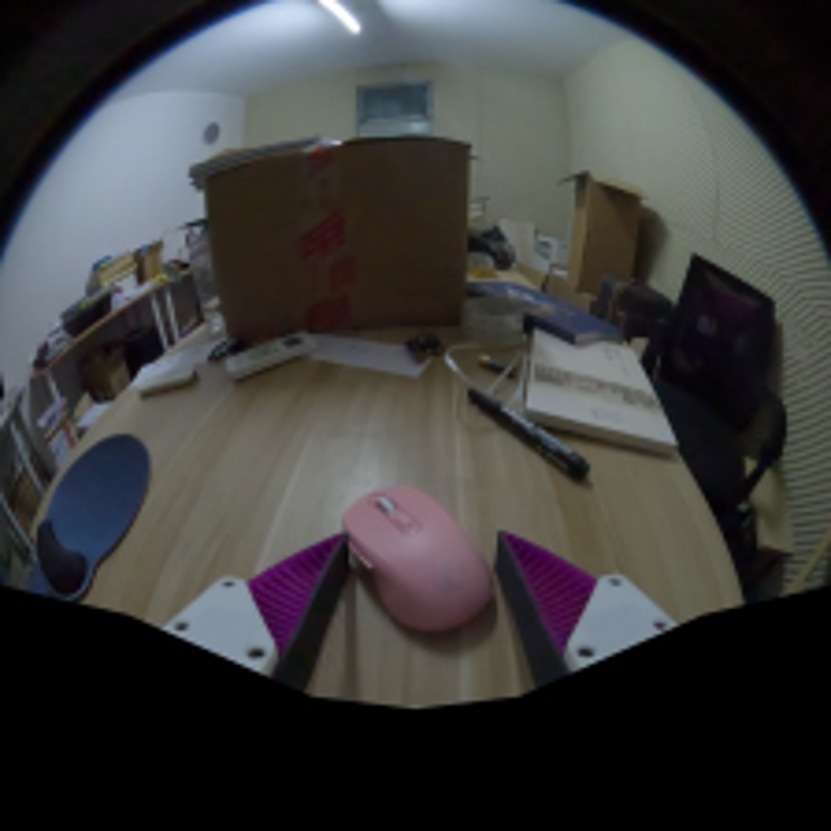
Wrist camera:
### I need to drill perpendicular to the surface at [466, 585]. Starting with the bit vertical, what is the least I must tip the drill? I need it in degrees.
29

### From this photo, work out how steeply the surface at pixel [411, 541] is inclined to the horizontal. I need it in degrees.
10

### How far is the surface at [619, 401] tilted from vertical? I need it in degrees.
89

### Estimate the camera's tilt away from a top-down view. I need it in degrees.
53

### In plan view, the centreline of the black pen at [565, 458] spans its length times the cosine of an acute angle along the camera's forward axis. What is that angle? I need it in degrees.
34

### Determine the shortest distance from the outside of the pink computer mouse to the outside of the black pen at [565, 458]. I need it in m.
0.119

